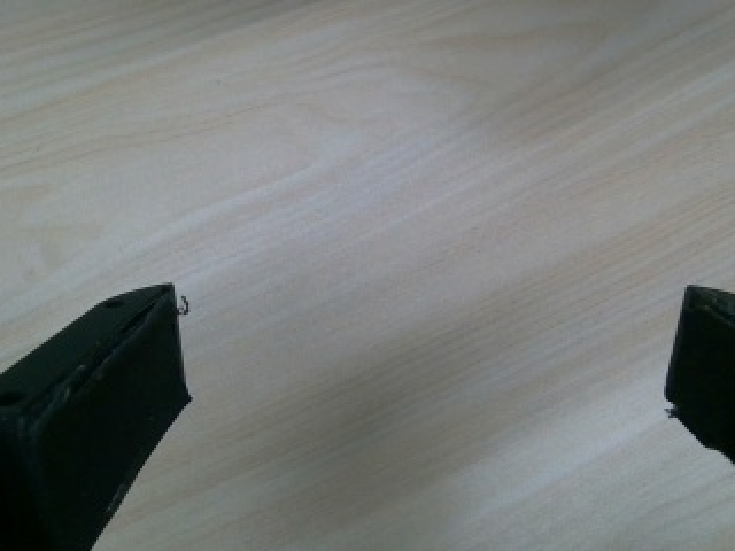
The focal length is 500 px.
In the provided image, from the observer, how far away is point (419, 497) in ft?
0.470

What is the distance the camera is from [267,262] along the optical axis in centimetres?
16.2

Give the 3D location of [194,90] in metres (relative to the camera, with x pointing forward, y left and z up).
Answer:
(0.179, 0.062, 0.066)

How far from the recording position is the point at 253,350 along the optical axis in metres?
0.154

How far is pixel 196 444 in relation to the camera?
0.146 meters

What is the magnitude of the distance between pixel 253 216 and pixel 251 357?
0.151ft

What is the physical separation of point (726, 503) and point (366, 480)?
0.107m

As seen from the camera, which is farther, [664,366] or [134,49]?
[134,49]

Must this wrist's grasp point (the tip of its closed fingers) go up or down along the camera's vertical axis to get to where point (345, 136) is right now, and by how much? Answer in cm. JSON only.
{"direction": "up", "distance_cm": 5.6}

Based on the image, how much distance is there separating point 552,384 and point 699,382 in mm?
73

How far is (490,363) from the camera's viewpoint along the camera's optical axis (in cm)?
15.4

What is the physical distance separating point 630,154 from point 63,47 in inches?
8.22

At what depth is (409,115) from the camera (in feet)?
0.582

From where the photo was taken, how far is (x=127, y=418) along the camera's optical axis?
7.5 cm

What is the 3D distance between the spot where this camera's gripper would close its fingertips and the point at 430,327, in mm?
45

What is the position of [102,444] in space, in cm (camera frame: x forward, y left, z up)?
(6.9, 3.6, -2.3)

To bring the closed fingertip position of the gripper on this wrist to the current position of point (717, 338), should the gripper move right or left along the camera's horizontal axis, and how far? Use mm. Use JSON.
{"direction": "right", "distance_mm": 44}

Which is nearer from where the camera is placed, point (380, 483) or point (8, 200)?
point (380, 483)

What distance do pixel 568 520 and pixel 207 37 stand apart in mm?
202

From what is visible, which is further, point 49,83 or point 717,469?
point 49,83

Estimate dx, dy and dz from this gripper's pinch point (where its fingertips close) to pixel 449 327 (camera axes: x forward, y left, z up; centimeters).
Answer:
(4.4, -1.4, -0.9)

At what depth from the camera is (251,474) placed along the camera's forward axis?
14.4 centimetres

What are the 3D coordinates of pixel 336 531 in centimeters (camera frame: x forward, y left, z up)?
(14.0, 0.9, -7.2)

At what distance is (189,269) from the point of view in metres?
0.161

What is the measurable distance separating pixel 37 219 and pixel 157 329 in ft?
0.368
